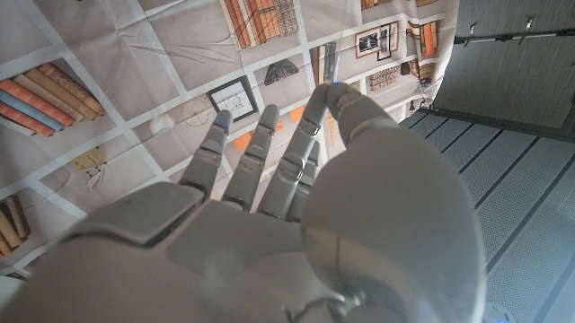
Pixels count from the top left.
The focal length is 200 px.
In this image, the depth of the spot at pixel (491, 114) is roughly 166 cm.
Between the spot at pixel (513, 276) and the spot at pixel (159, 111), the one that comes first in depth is the spot at pixel (159, 111).
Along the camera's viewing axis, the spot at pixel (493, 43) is 143 cm out.
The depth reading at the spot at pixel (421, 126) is 199 cm.
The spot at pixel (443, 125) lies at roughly 189 cm from the camera.
